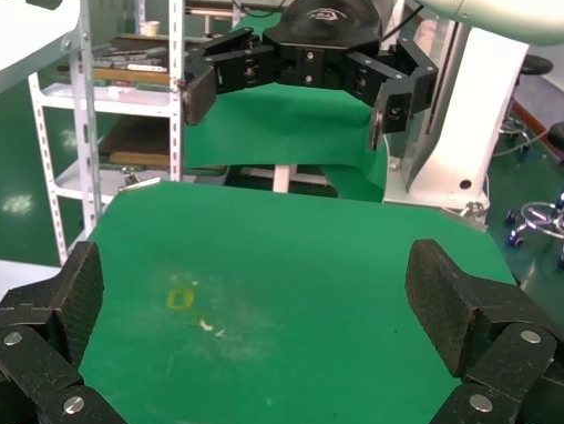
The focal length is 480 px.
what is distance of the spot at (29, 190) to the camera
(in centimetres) The depth is 244.4 centimetres.
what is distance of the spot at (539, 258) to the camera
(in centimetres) The depth is 265.9 centimetres.
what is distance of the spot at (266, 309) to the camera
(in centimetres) The depth is 60.1 centimetres.
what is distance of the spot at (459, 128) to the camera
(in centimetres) The depth is 227.6 centimetres.
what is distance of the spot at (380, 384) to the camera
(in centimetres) The depth is 52.9 centimetres.
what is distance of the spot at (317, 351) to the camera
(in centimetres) The depth is 55.5 centimetres.
